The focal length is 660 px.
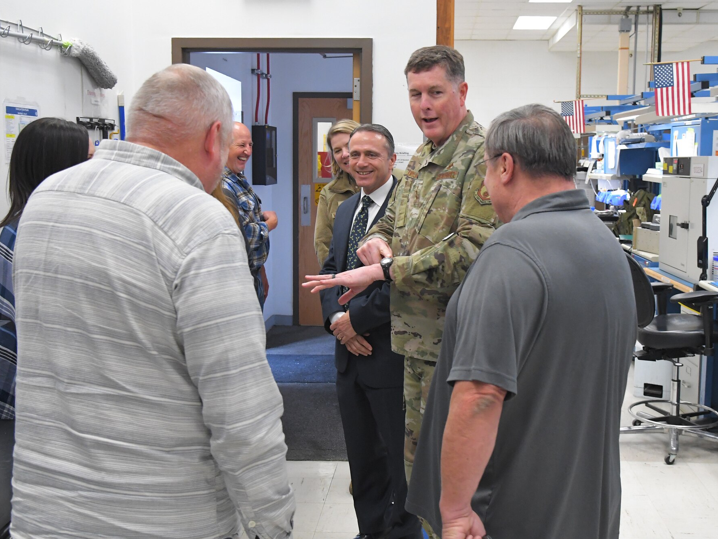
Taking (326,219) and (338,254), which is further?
(326,219)

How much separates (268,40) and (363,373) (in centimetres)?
225

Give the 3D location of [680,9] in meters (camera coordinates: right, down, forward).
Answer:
(4.54, -3.67, 9.44)

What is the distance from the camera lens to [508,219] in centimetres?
140

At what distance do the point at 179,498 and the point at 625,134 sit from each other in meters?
6.36

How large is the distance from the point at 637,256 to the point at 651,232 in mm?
300

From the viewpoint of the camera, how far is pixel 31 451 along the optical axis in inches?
43.9

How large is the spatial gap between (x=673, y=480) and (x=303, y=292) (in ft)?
12.1

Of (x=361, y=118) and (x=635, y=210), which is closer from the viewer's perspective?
(x=361, y=118)

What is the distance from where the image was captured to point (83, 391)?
1.07 metres

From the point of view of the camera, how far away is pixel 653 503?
298cm

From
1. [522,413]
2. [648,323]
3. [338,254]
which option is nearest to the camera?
[522,413]

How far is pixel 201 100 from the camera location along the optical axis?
1.14 m

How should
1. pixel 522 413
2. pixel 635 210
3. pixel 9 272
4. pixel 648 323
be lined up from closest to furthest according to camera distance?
1. pixel 522 413
2. pixel 9 272
3. pixel 648 323
4. pixel 635 210

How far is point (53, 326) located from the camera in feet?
3.52

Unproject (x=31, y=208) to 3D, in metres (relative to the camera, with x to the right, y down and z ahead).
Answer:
(-0.56, -0.10, 1.11)

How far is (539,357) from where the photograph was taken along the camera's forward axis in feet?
4.06

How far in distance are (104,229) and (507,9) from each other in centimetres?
957

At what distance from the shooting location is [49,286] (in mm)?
1067

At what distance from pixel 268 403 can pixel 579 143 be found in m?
8.51

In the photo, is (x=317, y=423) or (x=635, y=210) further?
(x=635, y=210)

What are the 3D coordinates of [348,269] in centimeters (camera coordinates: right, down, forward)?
(-4, 0, 246)

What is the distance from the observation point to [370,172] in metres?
2.49
